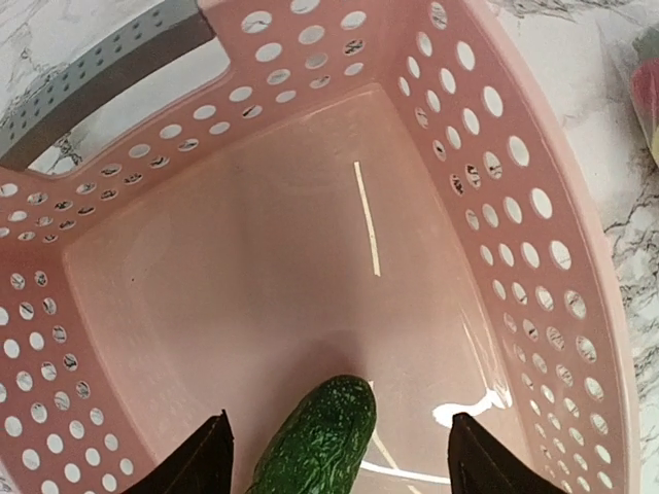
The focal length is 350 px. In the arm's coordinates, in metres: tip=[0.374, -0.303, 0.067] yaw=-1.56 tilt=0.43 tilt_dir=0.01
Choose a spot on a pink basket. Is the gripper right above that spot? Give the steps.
Pink basket: at (365, 205)
Going straight down, the gripper lands at: (339, 389)
Offset right in the image ≈ 0.012 m
Offset up in the image ≈ 0.074 m
Image right, in the arm's axes = (cos(yaw), sin(yaw)) = (cos(-1.56), sin(-1.56)) = (0.011, -1.000)
Image up, in the arm's axes = (-sin(yaw), cos(yaw)) = (1.000, 0.011)
Move = offset right × image right + offset up × image up = 0.012 × (0.011, -1.000) + 0.074 × (1.000, 0.011) = (0.074, -0.011) m
New position = tip + move = (0.374, -0.303) + (0.074, -0.011) = (0.448, -0.314) m
Distance to move = √(0.074² + (-0.011)²) = 0.075 m
Lined up (within 0.02 m)? 0.075 ≥ 0.02, so no
